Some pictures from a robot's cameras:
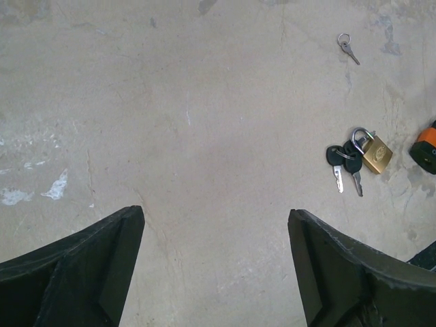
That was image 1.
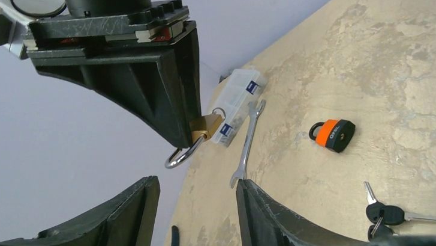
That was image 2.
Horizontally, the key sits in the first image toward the right.
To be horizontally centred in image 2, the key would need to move left.
